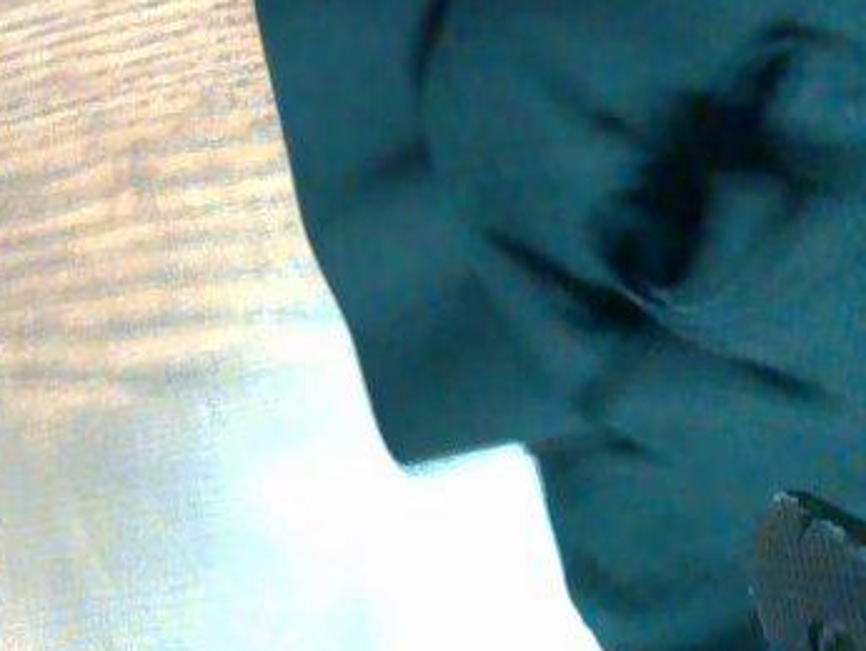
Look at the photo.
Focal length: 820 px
[request] Is the gripper going to be short of the black garment at pixel (719, 81) even after moving 400 millimeters in the direction it points?
[reply] No.
[request] Operator question: how far should I jog the arm left/right and up/down to center on the black garment at pixel (719, 81), in millimeters? Number only. Positive means right and down.
[reply] +106, -10
